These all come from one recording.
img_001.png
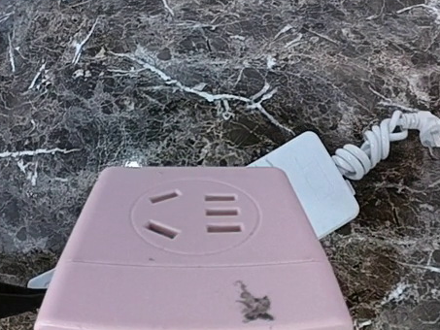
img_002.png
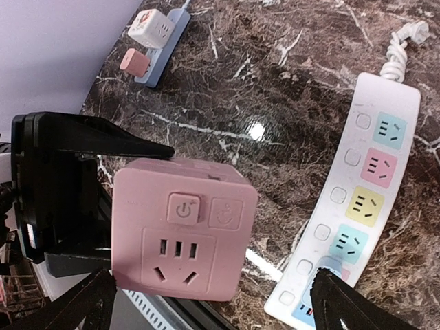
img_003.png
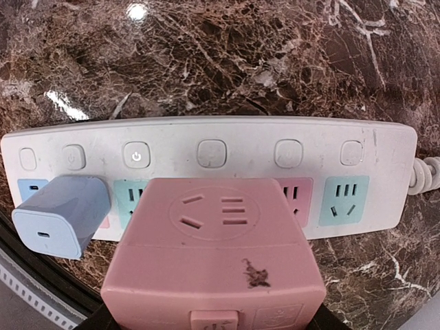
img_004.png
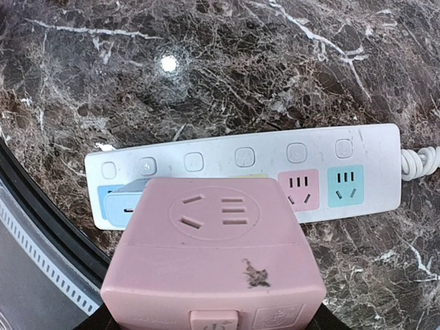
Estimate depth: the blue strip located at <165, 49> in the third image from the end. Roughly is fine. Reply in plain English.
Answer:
The blue strip located at <165, 49> in the third image from the end lies at roughly 16 inches from the camera.
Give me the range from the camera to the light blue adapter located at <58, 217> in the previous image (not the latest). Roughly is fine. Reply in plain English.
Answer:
The camera sees the light blue adapter located at <58, 217> in the previous image (not the latest) at a depth of 3 inches.
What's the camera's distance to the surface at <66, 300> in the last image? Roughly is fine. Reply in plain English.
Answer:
The camera is separated from the surface at <66, 300> in the last image by 11 inches.
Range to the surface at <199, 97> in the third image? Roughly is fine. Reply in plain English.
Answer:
The picture puts the surface at <199, 97> in the third image at a depth of 6 inches.
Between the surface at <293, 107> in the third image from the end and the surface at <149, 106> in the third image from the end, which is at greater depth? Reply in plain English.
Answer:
Between the surface at <293, 107> in the third image from the end and the surface at <149, 106> in the third image from the end, the one lying at greater depth is the surface at <149, 106> in the third image from the end.
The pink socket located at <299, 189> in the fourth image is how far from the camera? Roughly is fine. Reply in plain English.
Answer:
The distance from the camera to the pink socket located at <299, 189> in the fourth image is 7 inches.
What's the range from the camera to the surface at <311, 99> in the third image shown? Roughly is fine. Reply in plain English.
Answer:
The camera sees the surface at <311, 99> in the third image shown at a depth of 6 inches.
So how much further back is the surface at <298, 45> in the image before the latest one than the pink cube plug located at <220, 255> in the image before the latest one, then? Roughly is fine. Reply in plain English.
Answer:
Relative to the camera, the surface at <298, 45> in the image before the latest one is deeper than the pink cube plug located at <220, 255> in the image before the latest one by 3 inches.
